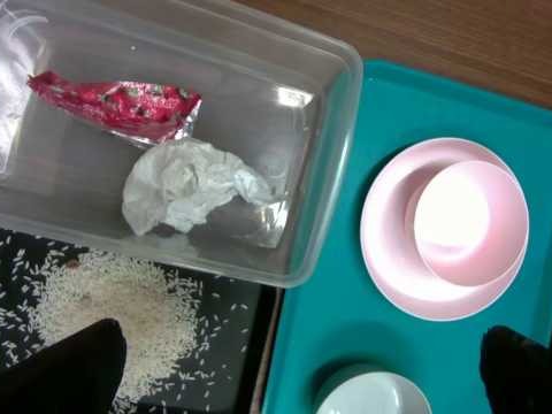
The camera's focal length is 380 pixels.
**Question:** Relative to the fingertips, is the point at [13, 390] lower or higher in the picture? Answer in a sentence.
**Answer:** In the picture, the point at [13, 390] appears lower than the fingertips.

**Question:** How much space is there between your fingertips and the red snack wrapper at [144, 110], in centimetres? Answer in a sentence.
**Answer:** Right now, the red snack wrapper at [144, 110] is 29.5 cm from the gripper tips.

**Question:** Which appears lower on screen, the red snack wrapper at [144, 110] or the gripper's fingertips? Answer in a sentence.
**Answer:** In the photo, the gripper's fingertips appear lower than the red snack wrapper at [144, 110].

